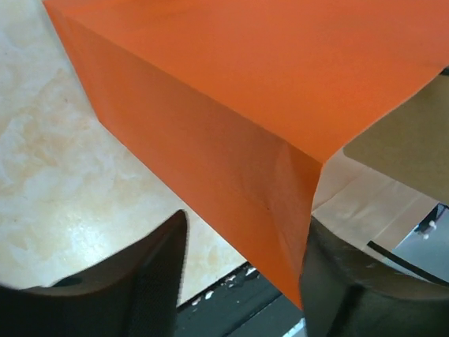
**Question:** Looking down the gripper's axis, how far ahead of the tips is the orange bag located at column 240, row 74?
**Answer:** ~0.040 m

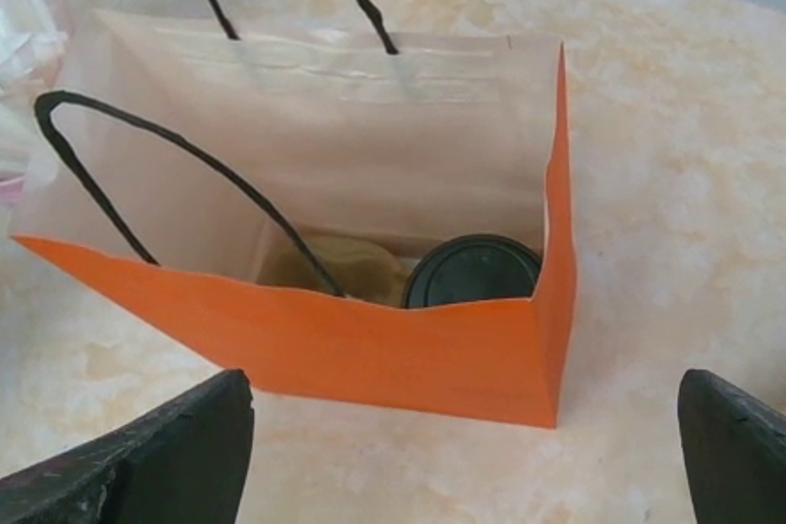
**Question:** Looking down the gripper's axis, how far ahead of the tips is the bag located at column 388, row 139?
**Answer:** ~0.231 m

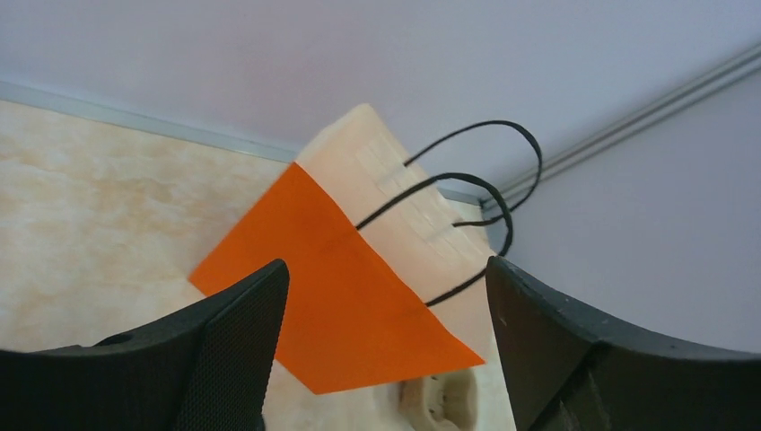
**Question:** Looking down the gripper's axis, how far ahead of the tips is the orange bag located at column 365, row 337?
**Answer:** ~0.059 m

